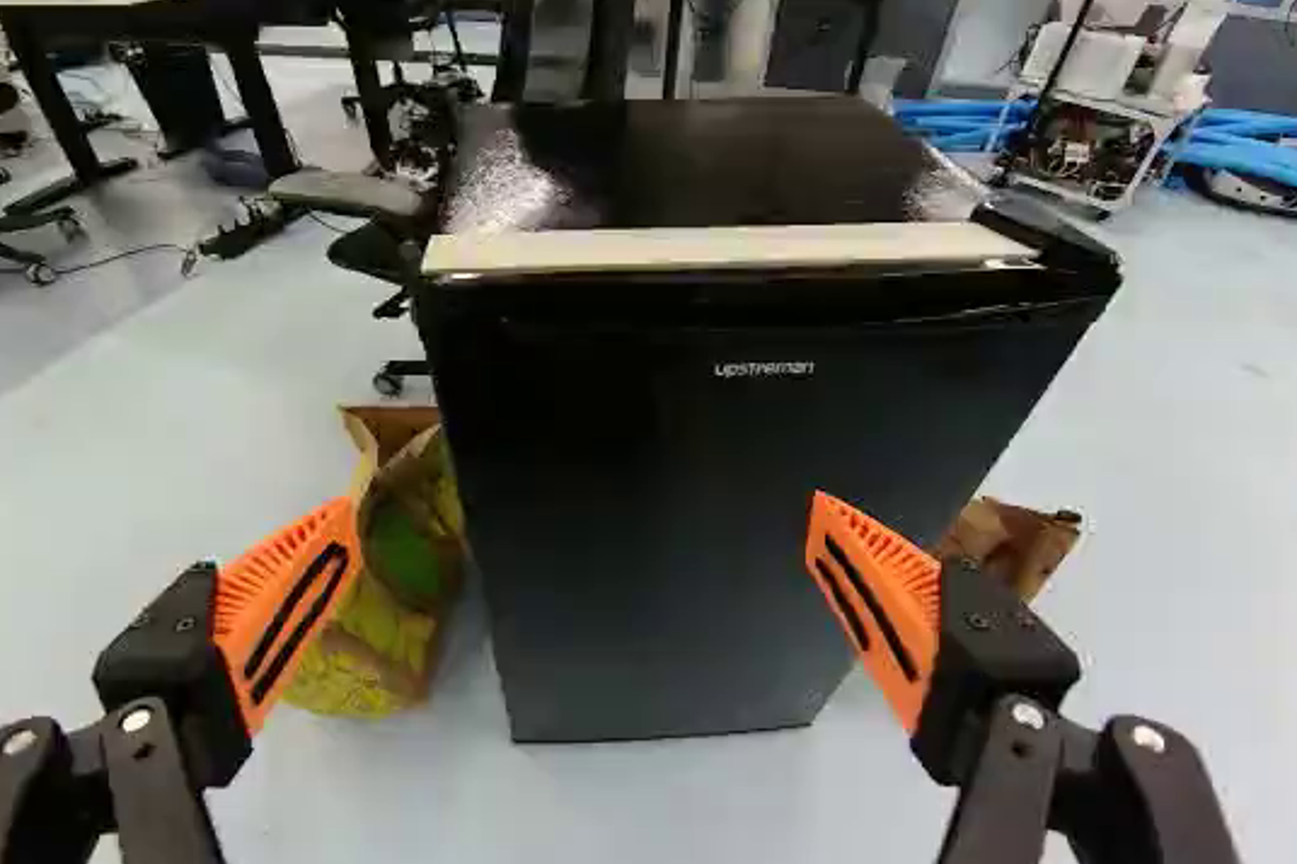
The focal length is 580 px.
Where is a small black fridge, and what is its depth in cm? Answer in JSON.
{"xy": [702, 313], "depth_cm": 37.8}
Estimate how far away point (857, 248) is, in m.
0.399
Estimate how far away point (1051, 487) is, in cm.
123.1
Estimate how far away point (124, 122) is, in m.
3.237
